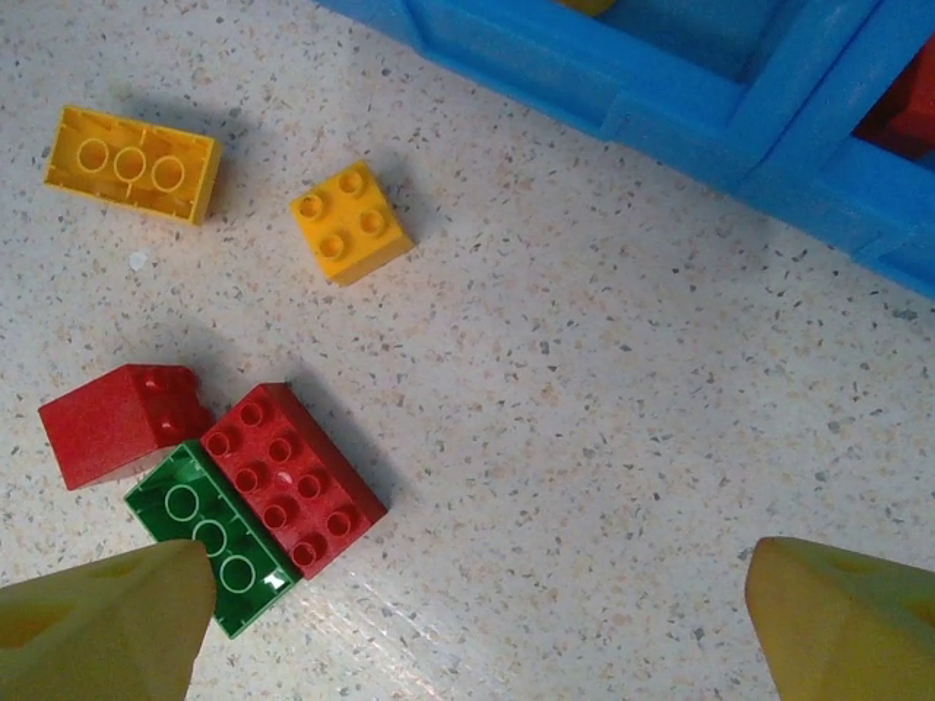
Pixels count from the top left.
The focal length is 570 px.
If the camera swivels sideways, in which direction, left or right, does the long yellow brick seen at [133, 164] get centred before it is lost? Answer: left
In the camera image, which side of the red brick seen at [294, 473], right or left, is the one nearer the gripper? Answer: right
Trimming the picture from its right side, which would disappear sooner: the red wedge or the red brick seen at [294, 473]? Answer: the red brick
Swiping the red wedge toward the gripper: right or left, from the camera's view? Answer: right
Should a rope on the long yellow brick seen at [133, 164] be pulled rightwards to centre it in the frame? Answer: yes
